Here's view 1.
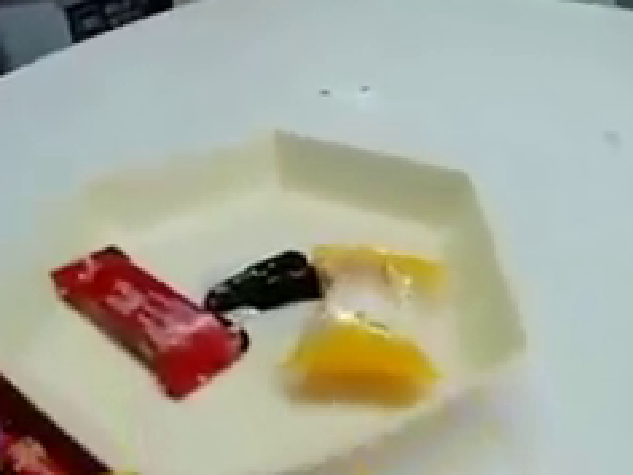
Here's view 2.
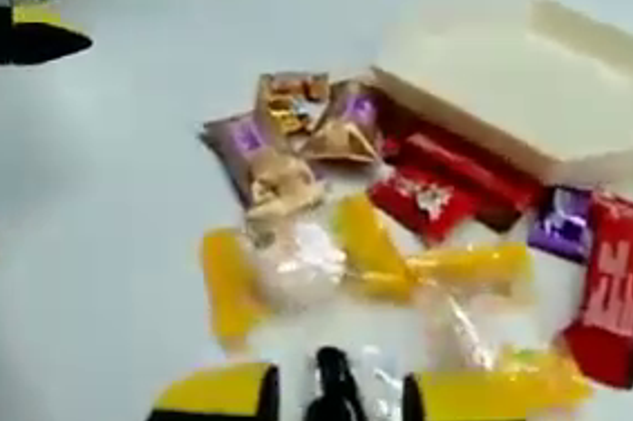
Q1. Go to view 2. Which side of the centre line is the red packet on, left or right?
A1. right

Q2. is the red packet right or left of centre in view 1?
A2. left

